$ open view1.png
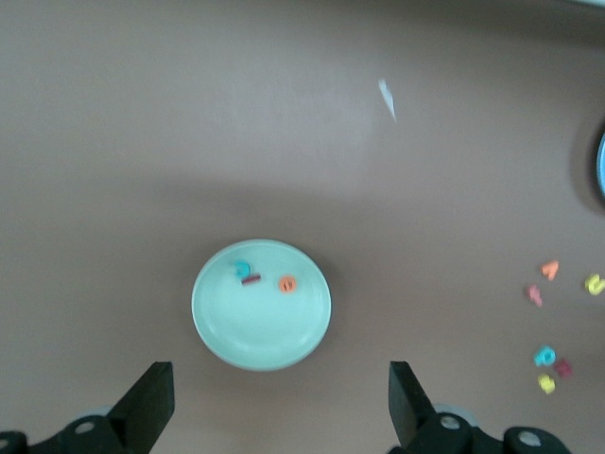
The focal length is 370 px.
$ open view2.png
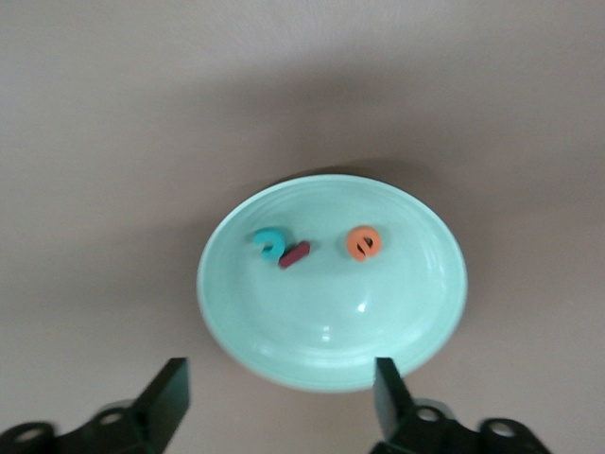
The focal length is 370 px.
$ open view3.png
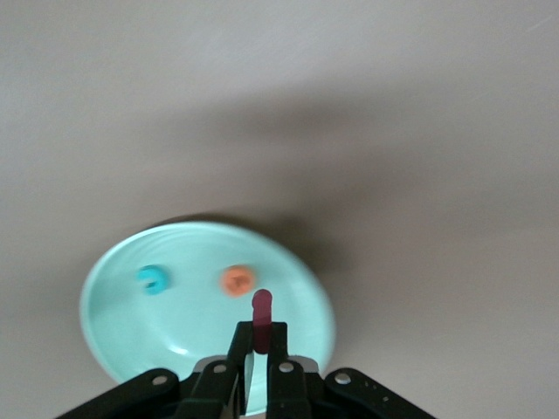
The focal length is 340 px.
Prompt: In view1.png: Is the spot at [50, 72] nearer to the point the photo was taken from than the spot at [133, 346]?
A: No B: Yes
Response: B

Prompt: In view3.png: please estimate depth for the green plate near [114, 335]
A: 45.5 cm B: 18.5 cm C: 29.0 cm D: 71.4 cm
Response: C

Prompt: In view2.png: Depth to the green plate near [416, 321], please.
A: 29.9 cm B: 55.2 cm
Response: A

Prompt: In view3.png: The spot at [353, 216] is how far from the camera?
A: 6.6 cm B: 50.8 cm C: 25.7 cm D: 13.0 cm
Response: C

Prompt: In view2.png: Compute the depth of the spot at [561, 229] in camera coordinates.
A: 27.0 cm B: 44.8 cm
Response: A

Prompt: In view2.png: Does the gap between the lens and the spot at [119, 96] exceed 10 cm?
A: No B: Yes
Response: B

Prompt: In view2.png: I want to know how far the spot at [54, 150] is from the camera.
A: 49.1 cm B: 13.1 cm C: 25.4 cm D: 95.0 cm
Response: C

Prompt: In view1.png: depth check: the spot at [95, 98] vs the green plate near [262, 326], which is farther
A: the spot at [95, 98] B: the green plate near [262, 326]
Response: B

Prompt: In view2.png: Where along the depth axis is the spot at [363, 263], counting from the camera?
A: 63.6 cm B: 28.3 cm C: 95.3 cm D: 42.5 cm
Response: B

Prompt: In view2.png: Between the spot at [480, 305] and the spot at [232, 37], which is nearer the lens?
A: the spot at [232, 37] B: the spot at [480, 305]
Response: A

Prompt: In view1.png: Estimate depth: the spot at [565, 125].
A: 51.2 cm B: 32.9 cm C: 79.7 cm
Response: A

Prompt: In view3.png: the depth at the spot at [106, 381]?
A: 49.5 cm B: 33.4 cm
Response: B

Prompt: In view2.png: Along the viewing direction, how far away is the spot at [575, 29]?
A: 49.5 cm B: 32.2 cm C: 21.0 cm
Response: C

